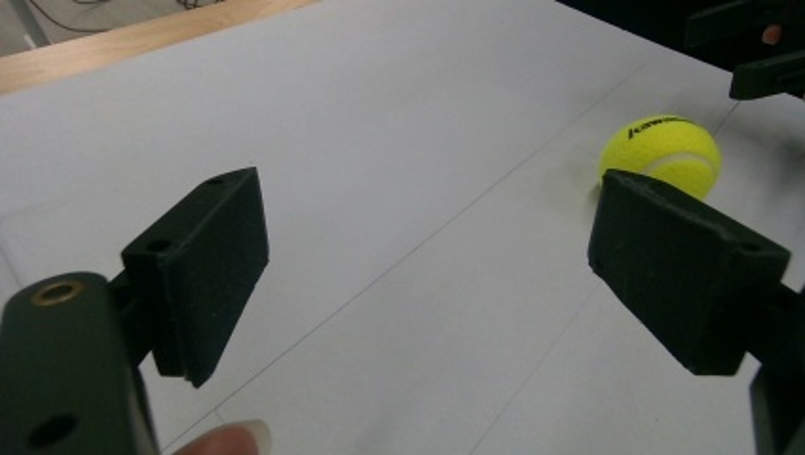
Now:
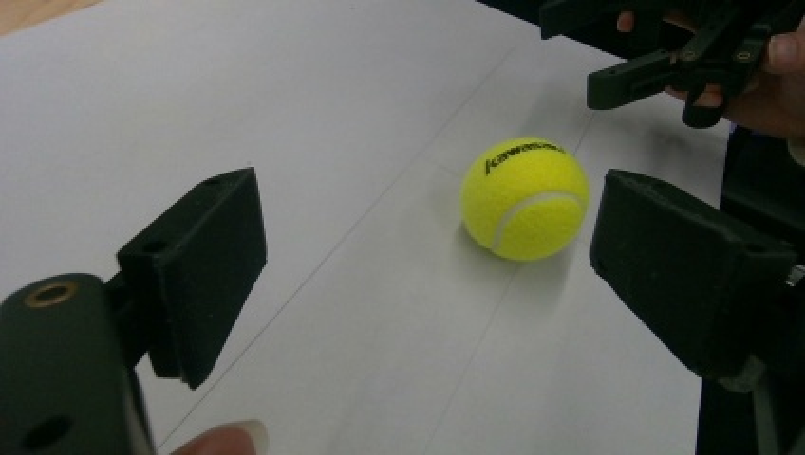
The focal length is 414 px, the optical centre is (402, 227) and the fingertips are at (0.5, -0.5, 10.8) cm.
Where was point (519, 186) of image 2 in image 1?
[660, 146]
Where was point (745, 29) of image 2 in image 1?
out of view
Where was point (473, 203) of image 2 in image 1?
[615, 160]
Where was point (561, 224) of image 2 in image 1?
[692, 183]
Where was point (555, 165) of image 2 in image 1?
[693, 134]
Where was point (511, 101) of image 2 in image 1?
[641, 105]
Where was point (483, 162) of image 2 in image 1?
[626, 131]
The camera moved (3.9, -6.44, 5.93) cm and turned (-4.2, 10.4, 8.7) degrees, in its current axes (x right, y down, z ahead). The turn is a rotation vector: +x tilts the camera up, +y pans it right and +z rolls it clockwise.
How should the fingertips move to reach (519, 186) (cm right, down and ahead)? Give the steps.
Match in image 1: (660, 146)
Lens distortion: small
With the camera's turn undone = (660, 146) rotated by (4.2, -10.4, -8.7) degrees = (554, 92)
Disparity in y = 92 - 186 = -94 px
Pixels from centre = 92 - 227 = -135 px
Depth = (focal length * move down - pixels from centre * move ahead) / disparity = (414 * (-6.44) - (-135) * 5.93) / (-94) = (-2666.16 - (-800.55)) / (-94) = -1865.61 / (-94) = 19.8 cm
Right of the camera = (x - centre x) * depth / focal length = (519 - 402) * 19.8 / 414 = 5.6 cm
Down from the camera = (y - centre y) * depth / focal length = (186 - 227) * 19.8 / 414 = -2.0 cm
Offset = (right, down, depth) - fingertips = (5.6, -2.0, 19.8) - (0.5, -0.5, 10.8) = (5.1, -1.5, 9.0) cm
Would closing now pinch that exact spot? no
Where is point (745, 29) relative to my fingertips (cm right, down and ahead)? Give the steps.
Match in image 1: out of view, so can't triangulate
Estimated depth: about 21.6 cm
Right of the camera: about 18.1 cm
Down from the camera: about -10.5 cm
Offset = (right, down, depth) - fingertips = (18.1, -10.5, 21.6) - (0.5, -0.5, 10.8) = (17.6, -10.0, 10.8) cm
Would closing now pinch that exact spot? no
